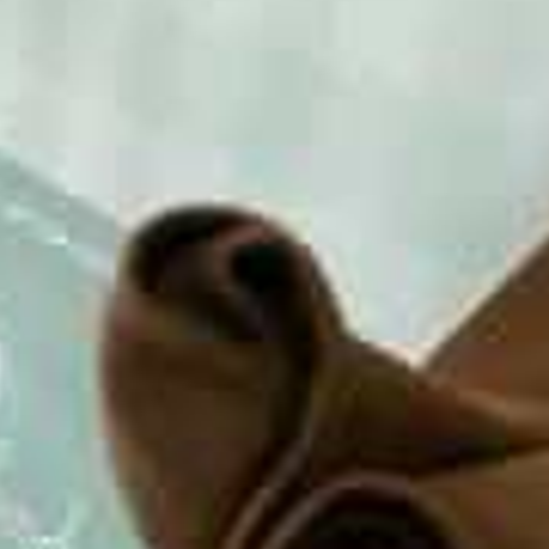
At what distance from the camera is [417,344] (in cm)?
38.8

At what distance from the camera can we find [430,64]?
1.276 feet

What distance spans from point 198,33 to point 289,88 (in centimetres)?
5.7

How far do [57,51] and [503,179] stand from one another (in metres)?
0.245

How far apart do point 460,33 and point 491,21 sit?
0.011 metres

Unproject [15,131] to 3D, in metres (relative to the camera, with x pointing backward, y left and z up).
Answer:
(-0.579, 0.108, 0.060)

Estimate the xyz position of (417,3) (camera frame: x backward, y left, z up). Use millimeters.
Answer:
(-394, -40, 76)

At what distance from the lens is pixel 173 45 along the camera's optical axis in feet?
1.607

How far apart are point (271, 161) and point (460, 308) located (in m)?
0.097

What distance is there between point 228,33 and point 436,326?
0.454 ft

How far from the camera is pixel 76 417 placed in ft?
1.752

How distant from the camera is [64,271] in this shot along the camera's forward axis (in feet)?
1.787

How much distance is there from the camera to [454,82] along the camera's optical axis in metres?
0.381

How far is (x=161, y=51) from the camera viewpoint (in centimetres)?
49.5

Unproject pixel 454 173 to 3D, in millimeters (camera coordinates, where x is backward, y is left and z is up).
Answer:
(-380, -48, 27)

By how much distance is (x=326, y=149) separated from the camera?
1.387 ft

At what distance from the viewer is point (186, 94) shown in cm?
48.2

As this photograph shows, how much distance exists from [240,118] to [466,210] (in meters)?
0.108
